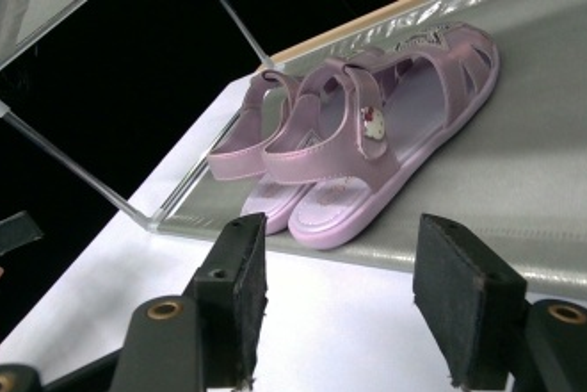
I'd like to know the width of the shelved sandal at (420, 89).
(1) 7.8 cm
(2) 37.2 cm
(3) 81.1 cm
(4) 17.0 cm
1
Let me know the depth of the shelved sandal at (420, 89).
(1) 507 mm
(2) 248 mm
2
